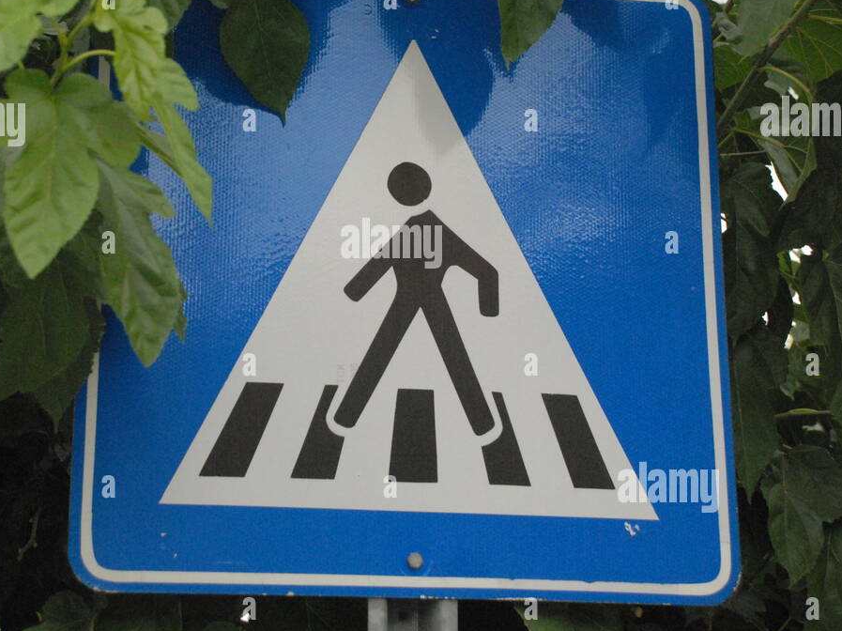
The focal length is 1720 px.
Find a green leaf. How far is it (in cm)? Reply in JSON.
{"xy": [159, 88], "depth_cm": 121.8}
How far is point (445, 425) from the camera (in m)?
1.540
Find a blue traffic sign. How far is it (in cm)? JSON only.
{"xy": [432, 316], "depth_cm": 155.5}
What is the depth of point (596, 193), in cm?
163.0
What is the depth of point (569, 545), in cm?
154.5
